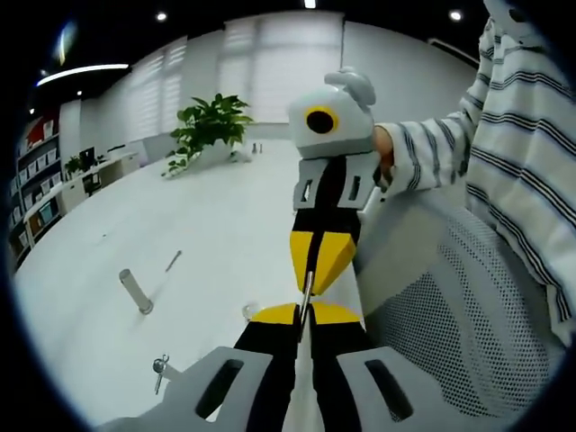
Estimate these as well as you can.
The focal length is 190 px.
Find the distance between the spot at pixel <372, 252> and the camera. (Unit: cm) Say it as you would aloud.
thirty-one centimetres
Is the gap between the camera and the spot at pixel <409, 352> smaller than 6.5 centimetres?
nope
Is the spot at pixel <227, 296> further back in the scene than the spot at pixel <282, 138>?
nope
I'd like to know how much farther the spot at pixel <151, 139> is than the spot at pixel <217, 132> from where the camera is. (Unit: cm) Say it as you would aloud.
twenty-five centimetres
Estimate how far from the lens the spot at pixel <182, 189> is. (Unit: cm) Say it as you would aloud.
fifty-five centimetres
